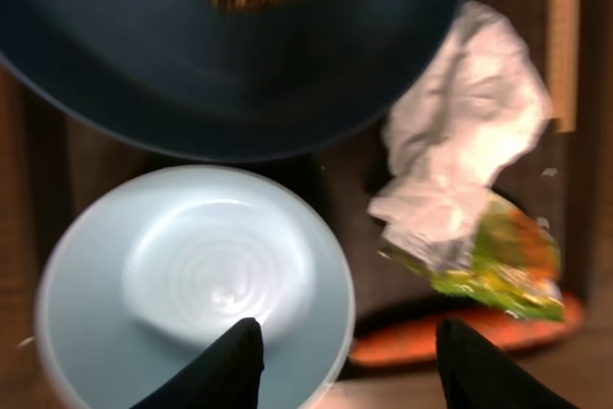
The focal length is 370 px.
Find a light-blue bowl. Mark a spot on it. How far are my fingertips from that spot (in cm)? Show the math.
Where the fingertips would meet: pixel (346, 336), depth ≈ 9.5 cm
Light-blue bowl: pixel (200, 249), depth ≈ 18.7 cm
Forward = object depth − fingertip depth = 18.7 − 9.5 = 9.2 cm
Right of the fingertips ≈ -7.5 cm
Down from the fingertips ≈ -1.1 cm
Total distance = √(forward² + right² + down²) = √(9.2² + (-7.5)² + (-1.1)²) = 11.9 cm
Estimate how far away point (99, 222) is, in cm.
16.3
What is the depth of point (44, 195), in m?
0.173
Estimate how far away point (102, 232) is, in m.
0.166
